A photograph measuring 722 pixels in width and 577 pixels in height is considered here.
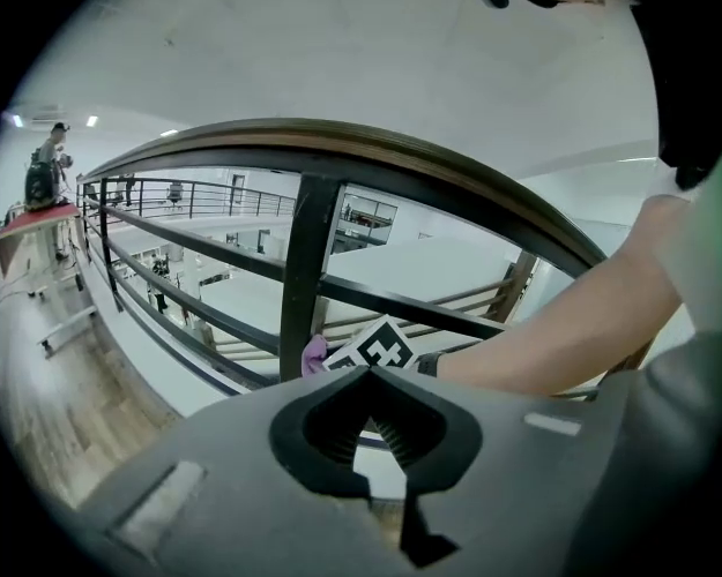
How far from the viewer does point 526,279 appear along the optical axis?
1.440 meters

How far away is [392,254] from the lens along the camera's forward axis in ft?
5.702

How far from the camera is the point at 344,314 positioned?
6.665ft

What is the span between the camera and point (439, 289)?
5.766 feet

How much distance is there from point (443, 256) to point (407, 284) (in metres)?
0.469

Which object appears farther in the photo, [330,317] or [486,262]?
[330,317]

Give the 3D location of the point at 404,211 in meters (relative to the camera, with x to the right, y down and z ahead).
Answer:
(1.894, -3.329, 7.016)

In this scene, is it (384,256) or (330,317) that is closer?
(384,256)

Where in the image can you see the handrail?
(374,143)

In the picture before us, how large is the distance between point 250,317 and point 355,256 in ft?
5.939

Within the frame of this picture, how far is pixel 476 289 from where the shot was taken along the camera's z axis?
1669mm

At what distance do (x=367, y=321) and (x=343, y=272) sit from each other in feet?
2.044

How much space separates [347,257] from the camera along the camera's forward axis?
1827 millimetres

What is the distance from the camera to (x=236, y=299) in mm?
2247

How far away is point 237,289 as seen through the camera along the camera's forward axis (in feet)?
7.181

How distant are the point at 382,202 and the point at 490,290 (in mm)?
6812

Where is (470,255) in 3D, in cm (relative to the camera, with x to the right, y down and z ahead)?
(113.3, -33.5, 160.2)
